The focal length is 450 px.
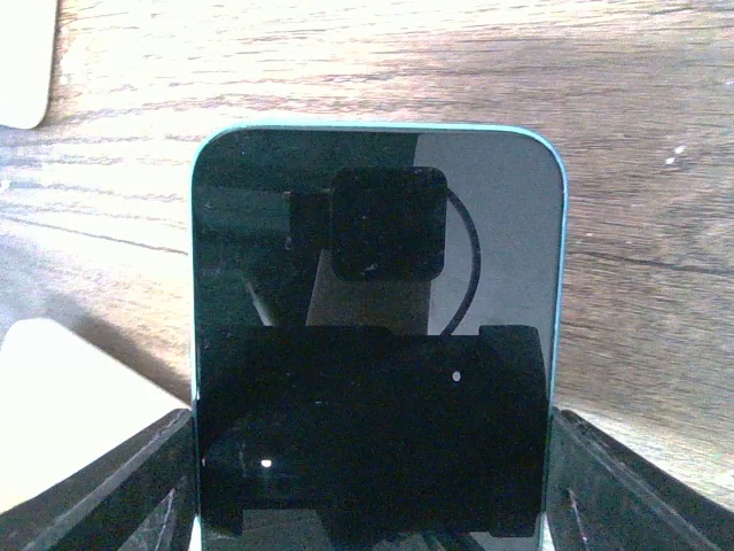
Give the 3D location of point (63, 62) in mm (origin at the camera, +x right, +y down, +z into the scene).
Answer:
(-138, -98, 204)

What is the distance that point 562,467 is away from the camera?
0.283ft

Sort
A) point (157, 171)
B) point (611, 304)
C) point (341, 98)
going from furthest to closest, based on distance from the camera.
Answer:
1. point (157, 171)
2. point (341, 98)
3. point (611, 304)

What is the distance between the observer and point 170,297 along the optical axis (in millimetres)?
187

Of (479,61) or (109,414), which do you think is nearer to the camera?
(479,61)

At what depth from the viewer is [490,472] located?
3.41 inches

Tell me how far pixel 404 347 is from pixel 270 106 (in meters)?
0.115

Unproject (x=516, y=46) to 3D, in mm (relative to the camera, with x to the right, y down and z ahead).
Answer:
(44, -66, 128)

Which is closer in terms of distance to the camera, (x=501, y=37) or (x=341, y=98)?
(x=501, y=37)

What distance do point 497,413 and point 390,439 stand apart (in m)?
0.021

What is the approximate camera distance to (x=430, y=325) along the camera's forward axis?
0.084m

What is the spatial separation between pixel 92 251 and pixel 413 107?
16.0 cm

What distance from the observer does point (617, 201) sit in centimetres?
12.0

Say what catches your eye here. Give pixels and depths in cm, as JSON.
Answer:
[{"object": "case", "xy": [68, 402], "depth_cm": 21.3}, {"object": "phone", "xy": [379, 230], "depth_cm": 8.2}]

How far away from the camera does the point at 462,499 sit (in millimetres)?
87

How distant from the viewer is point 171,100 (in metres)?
0.180

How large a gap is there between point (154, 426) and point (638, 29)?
14.8cm

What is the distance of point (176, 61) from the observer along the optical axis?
0.177m
